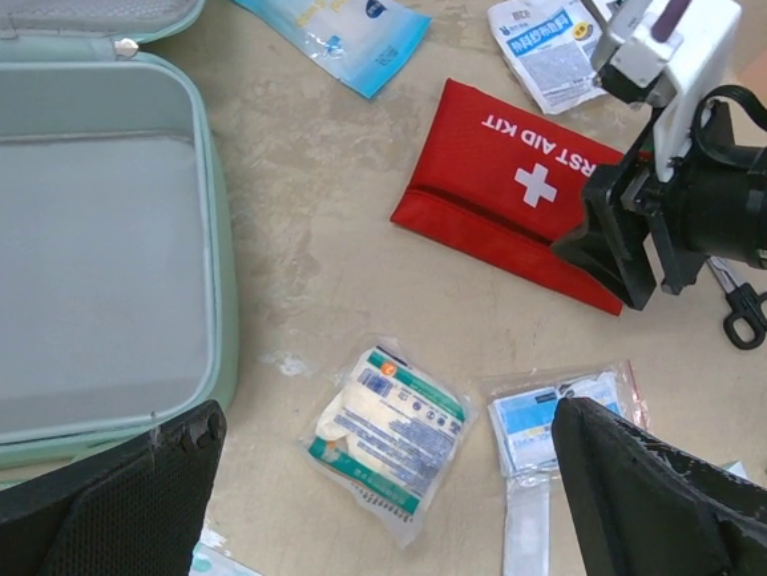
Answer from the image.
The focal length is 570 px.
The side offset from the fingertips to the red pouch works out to sixty-five millimetres to the right.
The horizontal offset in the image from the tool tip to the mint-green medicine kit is two hundred forty millimetres to the left.
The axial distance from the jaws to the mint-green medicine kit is one hundred seventy-four millimetres.
